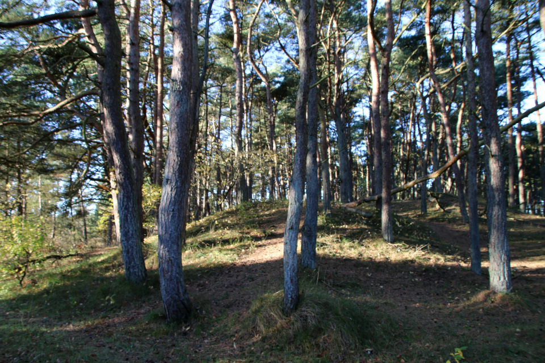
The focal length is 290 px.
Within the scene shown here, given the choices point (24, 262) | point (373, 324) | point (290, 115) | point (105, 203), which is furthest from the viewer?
point (290, 115)

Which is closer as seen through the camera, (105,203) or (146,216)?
(146,216)

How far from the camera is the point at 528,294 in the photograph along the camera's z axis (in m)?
6.88

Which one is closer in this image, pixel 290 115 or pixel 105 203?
pixel 105 203

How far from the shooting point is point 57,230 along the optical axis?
47.0ft

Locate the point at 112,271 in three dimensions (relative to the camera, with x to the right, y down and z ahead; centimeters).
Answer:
(-452, 255, 831)

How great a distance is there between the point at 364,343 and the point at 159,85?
11.3 metres

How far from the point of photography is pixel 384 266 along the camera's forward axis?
850cm

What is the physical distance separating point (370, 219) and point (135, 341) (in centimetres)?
935

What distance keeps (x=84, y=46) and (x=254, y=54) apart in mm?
12152

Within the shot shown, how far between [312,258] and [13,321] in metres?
6.22

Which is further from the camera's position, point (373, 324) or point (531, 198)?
point (531, 198)

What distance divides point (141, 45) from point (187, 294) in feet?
42.0

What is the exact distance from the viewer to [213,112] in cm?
2386

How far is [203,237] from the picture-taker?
33.6ft

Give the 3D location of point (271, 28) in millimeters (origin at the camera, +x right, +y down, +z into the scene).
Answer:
(-44, -7920, 15211)

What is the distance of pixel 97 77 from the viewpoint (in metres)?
11.7

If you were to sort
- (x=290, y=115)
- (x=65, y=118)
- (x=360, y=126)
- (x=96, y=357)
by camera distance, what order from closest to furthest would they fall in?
1. (x=96, y=357)
2. (x=65, y=118)
3. (x=290, y=115)
4. (x=360, y=126)

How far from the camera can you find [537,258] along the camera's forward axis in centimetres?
1039

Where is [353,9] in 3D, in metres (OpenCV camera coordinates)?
(4.06, -8.62, 14.80)

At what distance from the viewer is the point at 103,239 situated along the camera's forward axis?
75.9ft

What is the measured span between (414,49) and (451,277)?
1255 centimetres

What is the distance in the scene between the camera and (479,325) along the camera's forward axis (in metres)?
5.45
